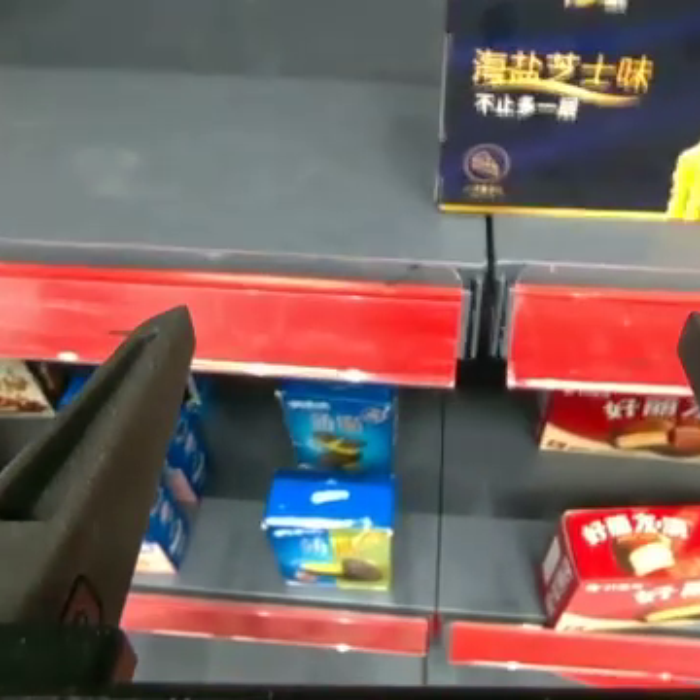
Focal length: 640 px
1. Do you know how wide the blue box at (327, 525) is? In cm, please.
Around 9.6 centimeters
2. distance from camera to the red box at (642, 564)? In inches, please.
Around 18.4 inches
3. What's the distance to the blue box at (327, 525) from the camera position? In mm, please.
Around 472 millimeters
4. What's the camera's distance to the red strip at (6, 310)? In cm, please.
Around 25.4 centimeters
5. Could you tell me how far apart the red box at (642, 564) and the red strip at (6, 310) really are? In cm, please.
Around 43.7 centimeters
